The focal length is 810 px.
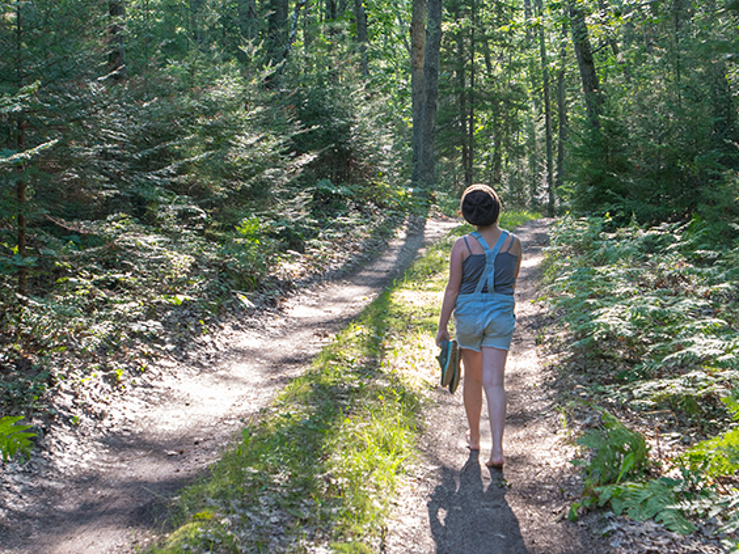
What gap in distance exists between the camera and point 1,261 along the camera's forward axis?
344 inches

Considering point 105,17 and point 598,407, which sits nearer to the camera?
point 598,407

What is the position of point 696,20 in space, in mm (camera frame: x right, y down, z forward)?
(6298, -4938, 15117)

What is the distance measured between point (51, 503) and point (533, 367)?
5.49 m

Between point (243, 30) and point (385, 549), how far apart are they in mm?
18040

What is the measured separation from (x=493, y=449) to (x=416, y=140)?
21.7 meters

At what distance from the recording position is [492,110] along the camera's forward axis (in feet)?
134

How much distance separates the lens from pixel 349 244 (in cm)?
1873

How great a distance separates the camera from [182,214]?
46.8 ft

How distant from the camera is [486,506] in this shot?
585cm

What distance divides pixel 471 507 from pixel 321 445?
1412 mm

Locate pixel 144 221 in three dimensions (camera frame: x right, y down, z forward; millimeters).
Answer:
(-3342, -812, 12814)

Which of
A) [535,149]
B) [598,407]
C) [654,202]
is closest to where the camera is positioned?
[598,407]

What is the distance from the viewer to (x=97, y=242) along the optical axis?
36.0 ft

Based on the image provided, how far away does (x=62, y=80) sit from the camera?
977 cm

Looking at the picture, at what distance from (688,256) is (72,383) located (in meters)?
8.79

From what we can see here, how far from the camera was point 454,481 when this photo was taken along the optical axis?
633cm

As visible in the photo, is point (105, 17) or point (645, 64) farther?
point (645, 64)

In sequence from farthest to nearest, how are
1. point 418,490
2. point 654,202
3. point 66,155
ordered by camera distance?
point 654,202 → point 66,155 → point 418,490

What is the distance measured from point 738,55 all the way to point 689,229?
887cm

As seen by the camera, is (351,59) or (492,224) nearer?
(492,224)

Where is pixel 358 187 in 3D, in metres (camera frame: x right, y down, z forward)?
(-0.23, -2.46, 22.85)

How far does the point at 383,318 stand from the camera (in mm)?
11406
